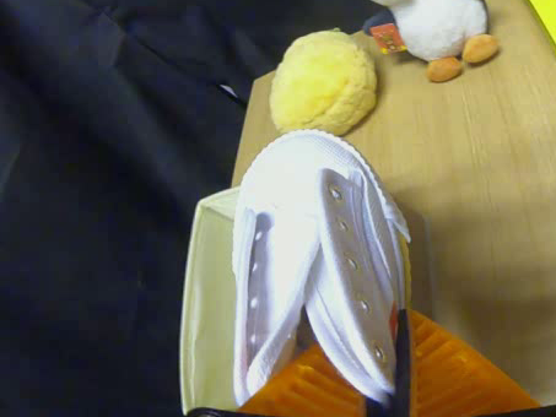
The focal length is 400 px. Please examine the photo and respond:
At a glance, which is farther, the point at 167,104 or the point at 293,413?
the point at 167,104

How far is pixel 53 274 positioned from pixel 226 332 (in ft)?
1.777

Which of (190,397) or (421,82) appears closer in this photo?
(190,397)

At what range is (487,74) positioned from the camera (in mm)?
429

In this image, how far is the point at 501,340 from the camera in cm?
32.7

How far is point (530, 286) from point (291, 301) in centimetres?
30.5

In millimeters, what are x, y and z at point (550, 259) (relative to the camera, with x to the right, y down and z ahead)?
(251, 66, 317)

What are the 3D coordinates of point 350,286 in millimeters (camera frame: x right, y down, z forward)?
(22, 29, 125)

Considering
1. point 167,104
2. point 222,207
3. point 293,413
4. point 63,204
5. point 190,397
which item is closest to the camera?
point 293,413

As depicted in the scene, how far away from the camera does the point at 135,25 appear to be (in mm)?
828

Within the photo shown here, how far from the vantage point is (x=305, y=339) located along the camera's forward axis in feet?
0.418

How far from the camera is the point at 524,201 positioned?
35.3cm

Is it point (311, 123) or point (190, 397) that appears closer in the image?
point (190, 397)

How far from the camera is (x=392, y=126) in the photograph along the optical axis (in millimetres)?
509

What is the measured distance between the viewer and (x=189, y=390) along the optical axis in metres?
0.356

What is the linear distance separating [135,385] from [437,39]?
0.974 meters

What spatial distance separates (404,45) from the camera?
474 mm

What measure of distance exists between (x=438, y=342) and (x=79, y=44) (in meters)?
0.965

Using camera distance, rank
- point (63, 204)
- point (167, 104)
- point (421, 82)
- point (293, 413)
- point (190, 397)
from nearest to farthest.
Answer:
1. point (293, 413)
2. point (190, 397)
3. point (421, 82)
4. point (63, 204)
5. point (167, 104)

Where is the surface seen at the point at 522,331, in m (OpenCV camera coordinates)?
(0.217, 0.145, 0.315)

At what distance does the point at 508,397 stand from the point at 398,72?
54.9 centimetres

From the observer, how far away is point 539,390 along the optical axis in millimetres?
280
